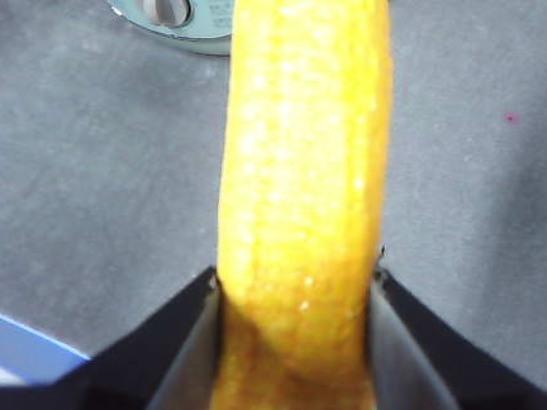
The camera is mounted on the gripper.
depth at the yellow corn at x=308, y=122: 112 mm
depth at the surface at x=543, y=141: 377 mm
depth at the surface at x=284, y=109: 112 mm
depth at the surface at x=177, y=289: 381 mm
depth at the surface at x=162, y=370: 88 mm
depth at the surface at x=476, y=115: 393 mm
